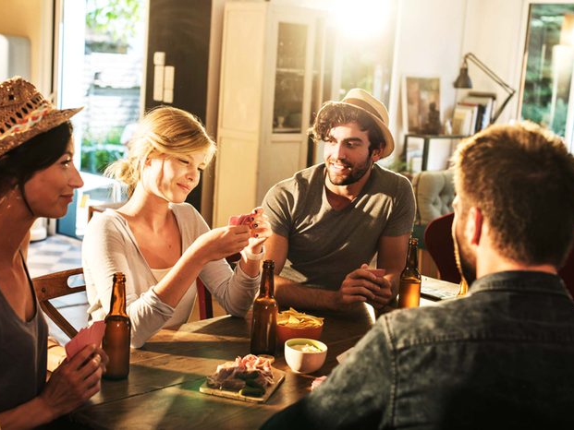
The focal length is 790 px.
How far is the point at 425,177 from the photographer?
5943 millimetres

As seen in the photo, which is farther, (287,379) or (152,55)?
(152,55)

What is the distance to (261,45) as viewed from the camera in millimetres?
5424

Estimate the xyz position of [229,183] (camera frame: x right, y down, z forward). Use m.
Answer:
(-0.41, -0.23, 5.73)

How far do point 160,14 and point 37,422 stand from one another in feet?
15.4

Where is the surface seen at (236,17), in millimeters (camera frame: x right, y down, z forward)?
(-354, -1381, 5530)

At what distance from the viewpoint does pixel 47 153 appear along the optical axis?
5.31 ft

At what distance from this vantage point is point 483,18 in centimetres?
776

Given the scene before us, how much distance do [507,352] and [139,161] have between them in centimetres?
152

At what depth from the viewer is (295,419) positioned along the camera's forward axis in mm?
1182

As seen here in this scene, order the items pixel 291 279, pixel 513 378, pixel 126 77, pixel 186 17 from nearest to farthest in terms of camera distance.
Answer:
1. pixel 513 378
2. pixel 291 279
3. pixel 186 17
4. pixel 126 77

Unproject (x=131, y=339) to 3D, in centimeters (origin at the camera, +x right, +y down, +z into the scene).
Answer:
(-39, 31, 198)

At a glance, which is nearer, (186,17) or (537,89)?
(186,17)

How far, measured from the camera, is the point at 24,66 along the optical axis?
6541 mm

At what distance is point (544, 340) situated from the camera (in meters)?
1.09

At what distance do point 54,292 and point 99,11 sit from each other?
503 cm

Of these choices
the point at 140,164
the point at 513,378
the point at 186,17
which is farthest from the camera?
the point at 186,17

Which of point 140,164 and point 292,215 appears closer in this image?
point 140,164

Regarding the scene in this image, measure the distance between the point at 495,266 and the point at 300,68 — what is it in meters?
4.74

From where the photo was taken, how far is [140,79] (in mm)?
6984

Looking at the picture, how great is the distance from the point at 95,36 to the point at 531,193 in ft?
20.6

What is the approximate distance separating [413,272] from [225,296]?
22.3 inches

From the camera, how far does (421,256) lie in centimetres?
574
